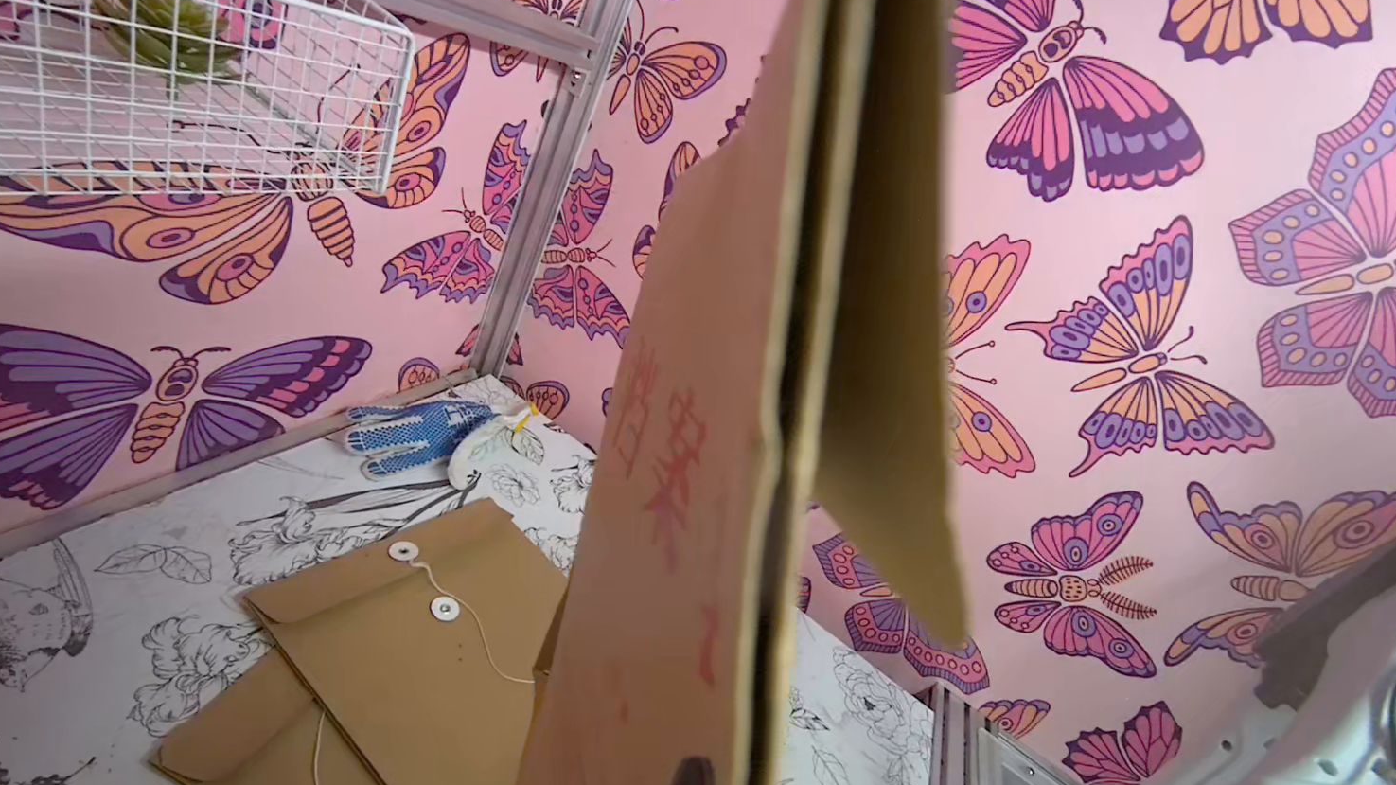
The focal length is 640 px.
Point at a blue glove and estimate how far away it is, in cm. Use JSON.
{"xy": [401, 437], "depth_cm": 67.5}
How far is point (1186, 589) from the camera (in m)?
0.682
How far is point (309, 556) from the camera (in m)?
0.539
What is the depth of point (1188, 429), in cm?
63.6
